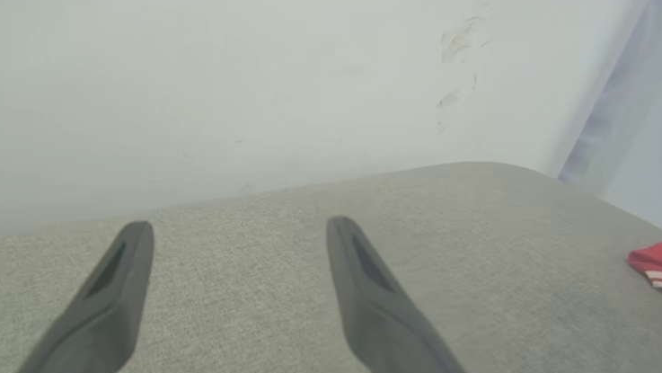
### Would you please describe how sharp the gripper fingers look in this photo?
They look rather soft and blurry.

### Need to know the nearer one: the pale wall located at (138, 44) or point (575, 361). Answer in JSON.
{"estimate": "point (575, 361)"}

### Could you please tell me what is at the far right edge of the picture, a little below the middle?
It appears to be a piece of red material with white stripes, only partly in view.

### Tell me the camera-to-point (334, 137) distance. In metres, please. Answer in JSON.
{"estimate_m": 0.644}

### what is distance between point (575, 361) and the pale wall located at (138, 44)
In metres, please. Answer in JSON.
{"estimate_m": 0.436}

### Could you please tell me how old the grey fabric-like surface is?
I'm sorry, but the photo doesn't show how old that surface is.

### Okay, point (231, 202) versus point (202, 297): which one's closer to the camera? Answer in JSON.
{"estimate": "point (202, 297)"}

